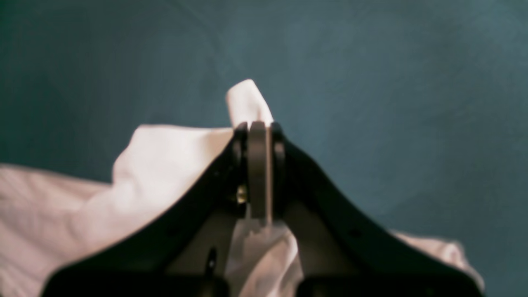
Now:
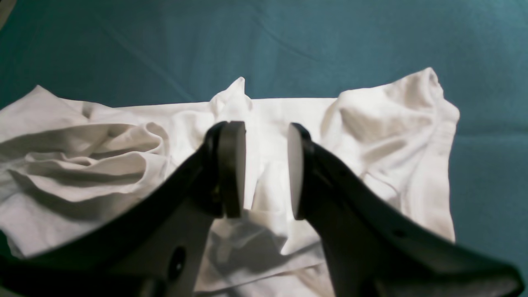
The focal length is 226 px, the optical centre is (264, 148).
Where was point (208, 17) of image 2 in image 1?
[147, 53]
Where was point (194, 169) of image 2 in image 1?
on the gripper
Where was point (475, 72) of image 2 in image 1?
out of view
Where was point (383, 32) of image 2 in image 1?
[397, 123]
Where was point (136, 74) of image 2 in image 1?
[63, 135]
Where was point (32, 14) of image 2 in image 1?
out of view
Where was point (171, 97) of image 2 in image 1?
[100, 179]
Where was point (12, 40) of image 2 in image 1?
out of view
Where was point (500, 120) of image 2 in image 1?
out of view
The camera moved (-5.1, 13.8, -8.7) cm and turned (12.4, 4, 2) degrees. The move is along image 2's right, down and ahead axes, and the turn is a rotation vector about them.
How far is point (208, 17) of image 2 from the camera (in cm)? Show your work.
Same point in image 1: (147, 53)
Lens distortion: small
Without the rotation = (147, 53) rotated by (-12.4, -4, -2) degrees = (132, 108)
Parallax in y = 108 - 17 = 91 px
Pixels from centre = 108 - 148 = -40 px
Depth = (focal length · move down - pixels from centre · move ahead) / parallax = (226 · 13.8 - (-40) · (-8.7)) / 91 = (3118.8 - 348) / 91 = 2770.8 / 91 = 30.4 cm
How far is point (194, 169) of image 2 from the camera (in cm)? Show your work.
Same point in image 1: it moves with the camera, so can't triangulate
Estimated depth ≈ 8.0 cm
